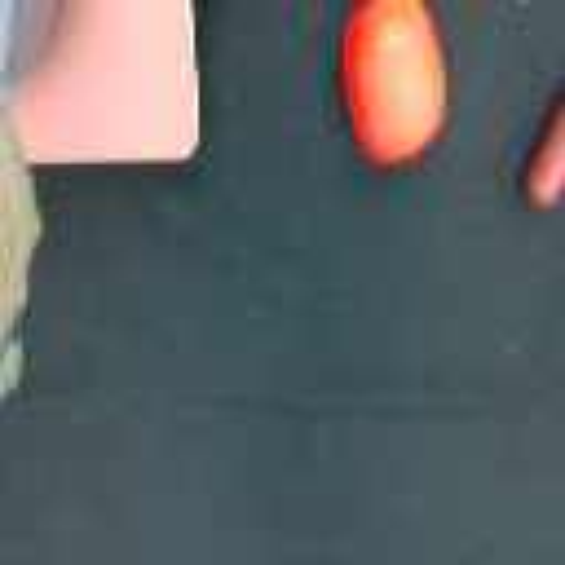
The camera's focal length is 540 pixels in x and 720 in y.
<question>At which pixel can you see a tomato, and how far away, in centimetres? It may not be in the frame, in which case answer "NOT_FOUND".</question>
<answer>395,77, 27 centimetres</answer>
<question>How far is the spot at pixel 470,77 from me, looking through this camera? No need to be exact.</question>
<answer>It's roughly 31 centimetres from the lens.</answer>
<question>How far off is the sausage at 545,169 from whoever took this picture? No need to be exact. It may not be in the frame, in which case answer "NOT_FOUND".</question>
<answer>Around 31 centimetres.</answer>
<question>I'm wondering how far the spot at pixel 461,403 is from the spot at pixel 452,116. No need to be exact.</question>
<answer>Best guess: 14 centimetres.</answer>
